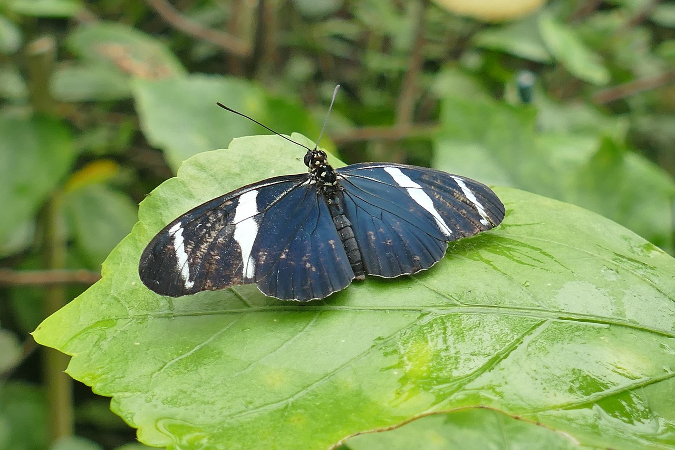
What's the front-to-back distance from pixel <286, 356> to the background leaf at <208, 115>, relative to the camera? A rough figure will do. Tell me briefly.
Answer:
Roughly 12 centimetres farther from the camera.
please estimate depth for the plant stem at <50, 307>
A rough figure will do. Tell me briefly.
Answer:
Approximately 28 centimetres.
Give me the depth of pixel <447, 383>. A rough figure will do. Tell me briefly.
Answer:
Close to 14 centimetres.
Estimate, in the real 3D scene, the distance from the butterfly at <319, 230> to the background leaf at <208, 115>. A rough figure will do. Tell me briefly.
Answer:
Around 11 centimetres, point to point.
